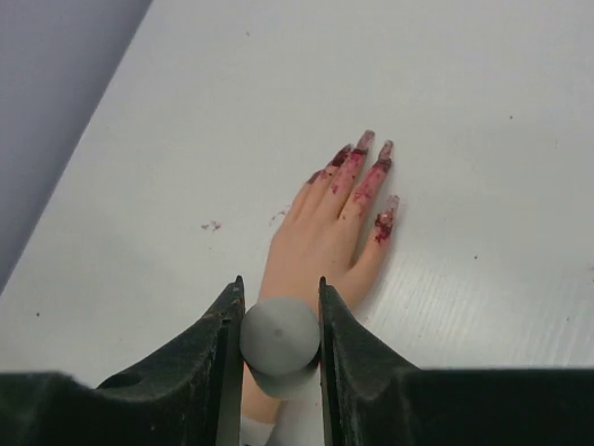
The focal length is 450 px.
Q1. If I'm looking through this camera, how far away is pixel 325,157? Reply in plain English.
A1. Roughly 41.2cm from the viewpoint.

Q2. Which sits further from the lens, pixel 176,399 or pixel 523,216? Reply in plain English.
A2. Pixel 523,216 is further away.

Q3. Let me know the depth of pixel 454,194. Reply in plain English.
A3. 34.0cm from the camera.

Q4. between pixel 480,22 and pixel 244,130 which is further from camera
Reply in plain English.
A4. pixel 244,130

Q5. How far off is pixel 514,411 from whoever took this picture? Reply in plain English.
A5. Looks like 3.1cm.

